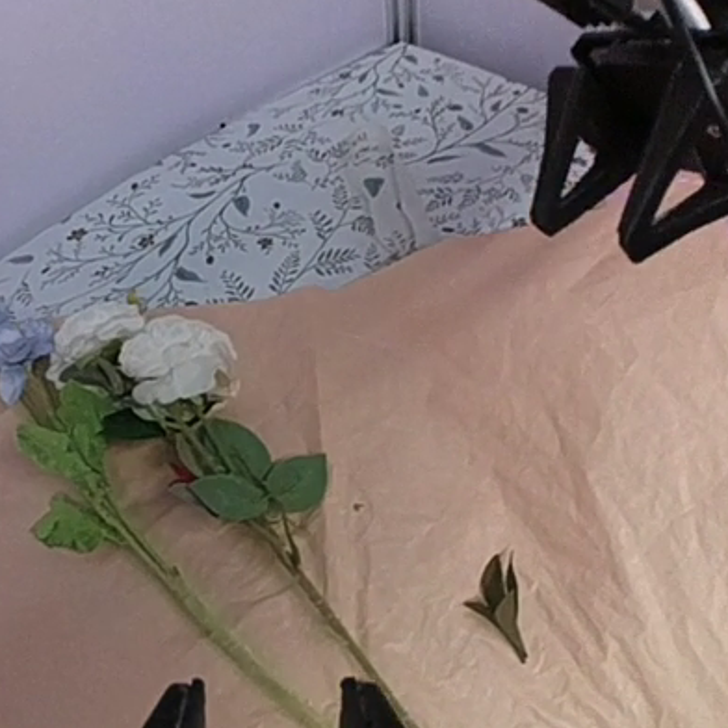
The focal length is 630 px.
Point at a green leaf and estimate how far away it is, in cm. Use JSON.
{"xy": [296, 481], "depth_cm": 35.8}
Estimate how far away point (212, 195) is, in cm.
56.3
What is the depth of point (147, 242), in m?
0.53
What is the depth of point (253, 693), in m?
0.30
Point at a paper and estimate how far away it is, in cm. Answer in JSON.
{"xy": [571, 407], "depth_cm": 31.6}
